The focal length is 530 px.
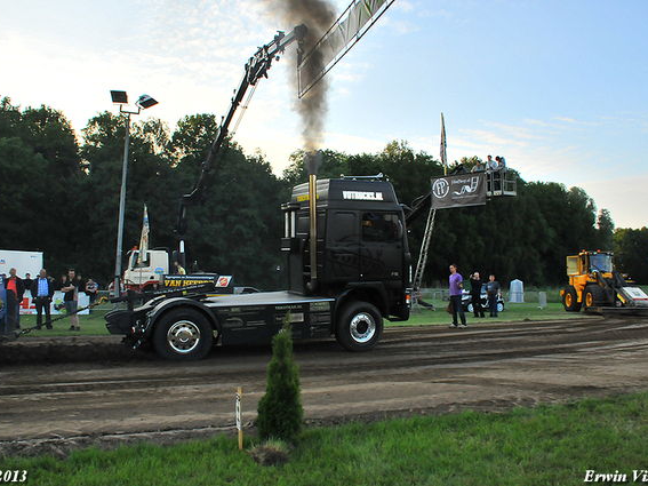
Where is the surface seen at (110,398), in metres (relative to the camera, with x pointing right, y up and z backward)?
(-2.63, -1.92, -6.52)

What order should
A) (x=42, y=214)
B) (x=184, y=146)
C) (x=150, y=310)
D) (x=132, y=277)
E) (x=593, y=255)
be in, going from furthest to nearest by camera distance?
(x=184, y=146) > (x=42, y=214) > (x=132, y=277) > (x=593, y=255) > (x=150, y=310)

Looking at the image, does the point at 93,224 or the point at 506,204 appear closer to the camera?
the point at 93,224

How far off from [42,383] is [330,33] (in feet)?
41.1

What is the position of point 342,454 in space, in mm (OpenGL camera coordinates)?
(152, -1769, -4473)

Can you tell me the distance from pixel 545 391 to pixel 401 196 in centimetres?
4866

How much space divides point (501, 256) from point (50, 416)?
214 ft

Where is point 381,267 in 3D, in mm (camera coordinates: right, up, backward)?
(1127, -474, -10575)

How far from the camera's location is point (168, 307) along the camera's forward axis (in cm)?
908

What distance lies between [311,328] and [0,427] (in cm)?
552

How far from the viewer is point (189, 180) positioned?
51.4 metres

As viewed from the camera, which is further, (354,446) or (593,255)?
(593,255)

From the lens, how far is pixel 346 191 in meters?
10.5

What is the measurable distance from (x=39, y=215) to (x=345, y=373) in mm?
47516

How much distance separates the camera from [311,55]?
1575cm

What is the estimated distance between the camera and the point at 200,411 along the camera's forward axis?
5.91m

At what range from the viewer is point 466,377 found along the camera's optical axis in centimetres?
779

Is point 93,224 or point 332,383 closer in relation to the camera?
point 332,383

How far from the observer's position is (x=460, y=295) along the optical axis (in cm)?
1510

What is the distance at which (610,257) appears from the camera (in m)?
23.0

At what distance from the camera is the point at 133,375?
802 centimetres

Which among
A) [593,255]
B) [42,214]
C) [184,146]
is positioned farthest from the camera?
[184,146]

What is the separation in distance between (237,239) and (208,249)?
9.83ft
